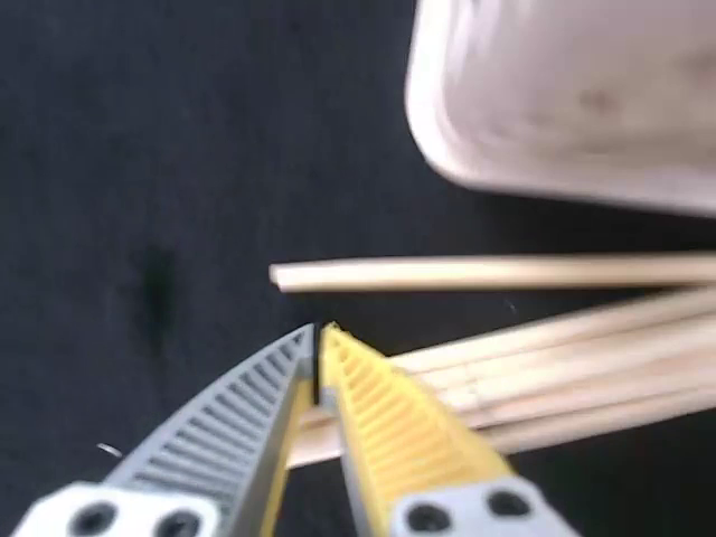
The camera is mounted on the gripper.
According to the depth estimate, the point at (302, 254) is 5 inches from the camera.
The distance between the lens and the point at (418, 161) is 5 inches.
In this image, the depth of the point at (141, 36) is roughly 4 inches.
